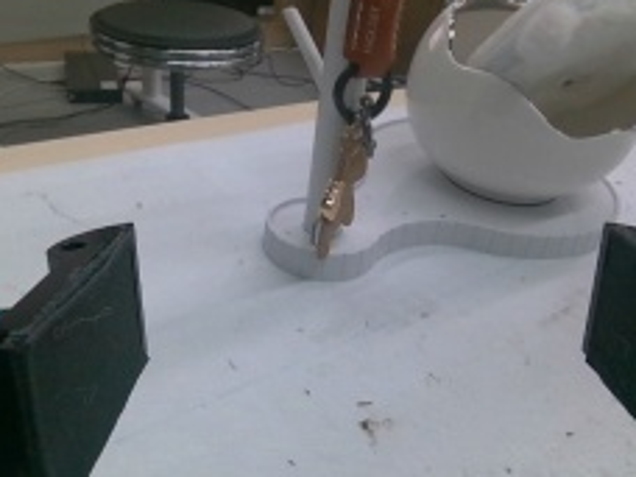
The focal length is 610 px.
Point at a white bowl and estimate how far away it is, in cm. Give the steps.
Pixel: (520, 157)
Endpoints: (420, 45), (609, 169)
Size in pixels = √((609 − 420)² + (169 − 45)²) = 226 px
True size ≈ 12.4 cm
Distance = focal length × true size ÷ size in pixels = 610 × 12.4 ÷ 226 = 33.5 cm
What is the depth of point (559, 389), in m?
0.25
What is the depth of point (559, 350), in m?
0.27
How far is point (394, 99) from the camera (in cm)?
54.8
